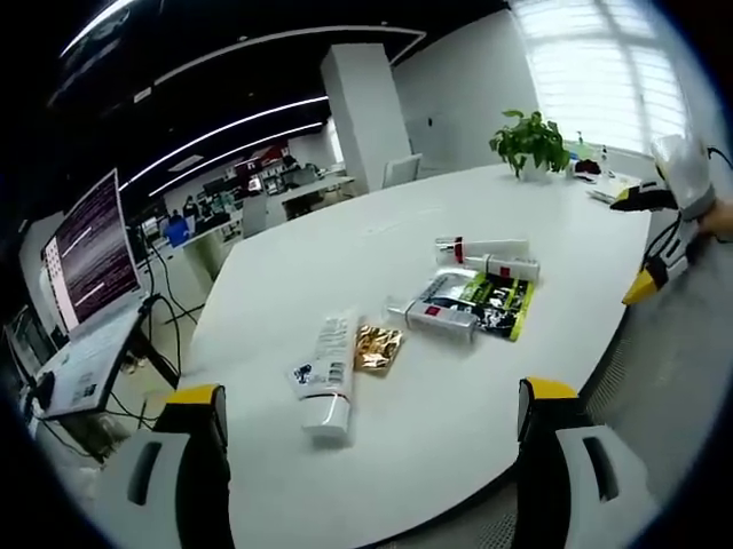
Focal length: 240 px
(1) Need depth of the white table at 377,240 from the camera. Round it.
Solution: 58 cm
(2) What's the 3D distance the white table at 377,240 to pixel 422,195? Round it.
Solution: 46 cm
(3) what is distance of pixel 542,142 to the camera
Round it.
Solution: 70 cm
(4) Tell me the distance between the camera and pixel 422,468. Round it.
Solution: 14 cm
(5) Pixel 497,245 or pixel 422,195, farther from camera?
Solution: pixel 422,195
(6) What distance is pixel 365,184 from the camera at? Round it.
Solution: 286 cm
(7) Which has the larger distance to the camera, pixel 356,208 or pixel 428,308?
Solution: pixel 356,208
(8) How far apart are pixel 422,468 and pixel 365,184 in real space, point to point? Round it.
Solution: 300 cm
